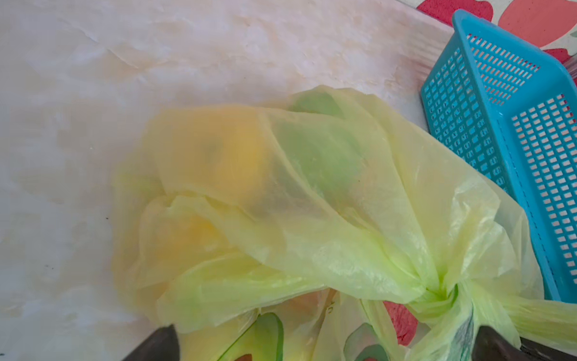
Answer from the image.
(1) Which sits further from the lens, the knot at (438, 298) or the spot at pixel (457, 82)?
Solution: The spot at pixel (457, 82).
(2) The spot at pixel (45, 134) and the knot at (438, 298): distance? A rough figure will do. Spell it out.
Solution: Eleven inches.
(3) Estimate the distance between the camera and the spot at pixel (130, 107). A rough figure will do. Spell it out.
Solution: Eleven inches.
